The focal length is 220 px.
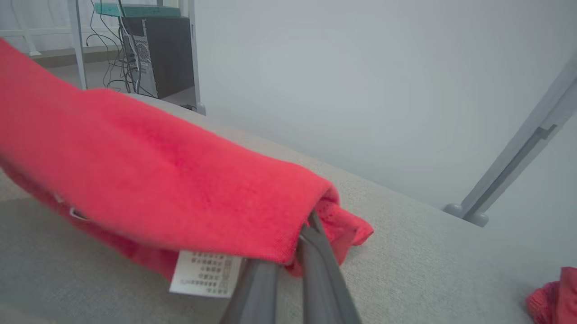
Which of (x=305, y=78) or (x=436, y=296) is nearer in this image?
(x=436, y=296)

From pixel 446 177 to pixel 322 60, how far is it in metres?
0.471

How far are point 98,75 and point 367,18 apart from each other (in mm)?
2134

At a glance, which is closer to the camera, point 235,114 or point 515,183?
point 515,183

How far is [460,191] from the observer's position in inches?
23.76

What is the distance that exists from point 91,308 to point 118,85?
75.36 inches

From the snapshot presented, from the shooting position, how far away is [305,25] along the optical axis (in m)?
0.584

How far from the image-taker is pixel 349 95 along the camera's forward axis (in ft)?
2.035

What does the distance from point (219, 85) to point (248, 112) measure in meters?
0.148

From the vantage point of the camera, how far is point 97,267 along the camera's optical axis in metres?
0.198

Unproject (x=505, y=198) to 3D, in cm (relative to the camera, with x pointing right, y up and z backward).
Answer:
(56.5, -4.8, -56.0)

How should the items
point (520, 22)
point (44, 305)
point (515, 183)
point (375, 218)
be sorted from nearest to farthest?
1. point (44, 305)
2. point (375, 218)
3. point (520, 22)
4. point (515, 183)

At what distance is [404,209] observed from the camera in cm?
34.9

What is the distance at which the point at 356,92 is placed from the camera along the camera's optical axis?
607 millimetres

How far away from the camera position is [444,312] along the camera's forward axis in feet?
0.711

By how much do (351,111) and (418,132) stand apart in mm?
185

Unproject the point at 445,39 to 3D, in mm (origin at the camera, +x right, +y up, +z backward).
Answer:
(341, 306, -469)

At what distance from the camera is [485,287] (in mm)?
252

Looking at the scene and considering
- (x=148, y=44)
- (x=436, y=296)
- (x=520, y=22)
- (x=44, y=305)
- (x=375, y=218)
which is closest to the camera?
(x=44, y=305)

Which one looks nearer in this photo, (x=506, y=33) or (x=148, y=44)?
(x=506, y=33)

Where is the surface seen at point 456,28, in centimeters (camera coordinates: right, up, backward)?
(35.4, 32.1, -45.1)

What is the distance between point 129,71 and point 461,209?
172.8cm

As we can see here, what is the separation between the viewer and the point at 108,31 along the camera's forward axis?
2.229m
